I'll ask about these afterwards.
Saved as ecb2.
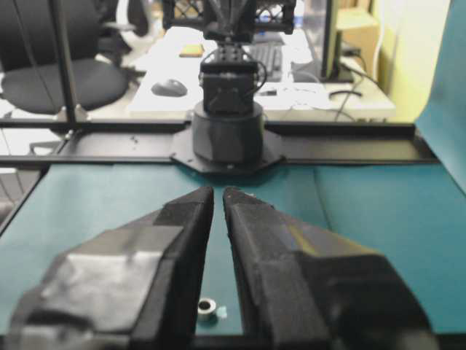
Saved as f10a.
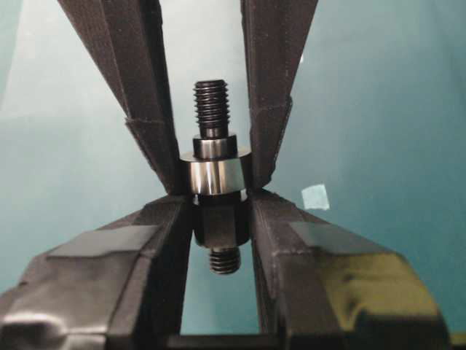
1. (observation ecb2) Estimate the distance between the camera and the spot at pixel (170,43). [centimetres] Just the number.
148.9
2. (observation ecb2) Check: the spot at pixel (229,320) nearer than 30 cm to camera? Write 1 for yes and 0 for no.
0
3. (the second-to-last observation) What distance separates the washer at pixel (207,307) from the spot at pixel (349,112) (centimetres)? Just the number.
67.6
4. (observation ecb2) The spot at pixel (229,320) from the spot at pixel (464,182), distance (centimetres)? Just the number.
42.7
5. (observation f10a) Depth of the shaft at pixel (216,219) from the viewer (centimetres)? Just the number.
15.0
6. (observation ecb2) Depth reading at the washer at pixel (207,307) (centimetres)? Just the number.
50.4
